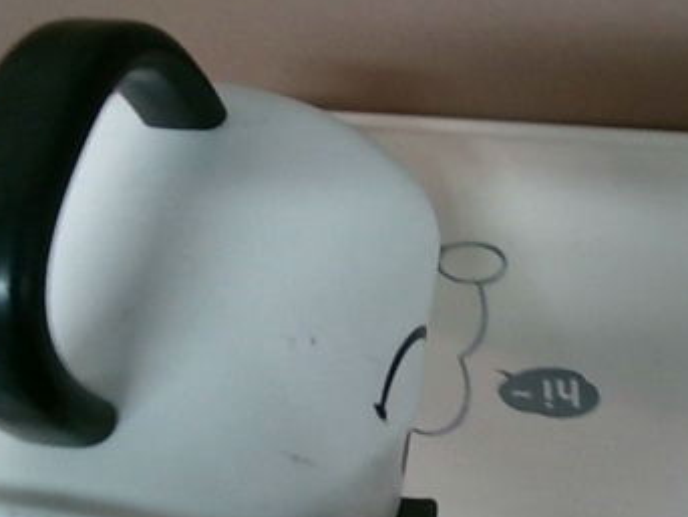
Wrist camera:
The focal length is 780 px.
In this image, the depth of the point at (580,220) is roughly 20 cm.
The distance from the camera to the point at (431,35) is 19 cm.
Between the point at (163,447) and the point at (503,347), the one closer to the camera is the point at (163,447).
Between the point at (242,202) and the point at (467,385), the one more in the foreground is the point at (242,202).
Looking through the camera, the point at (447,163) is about 20 cm away.
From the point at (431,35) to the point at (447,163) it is 3 cm.
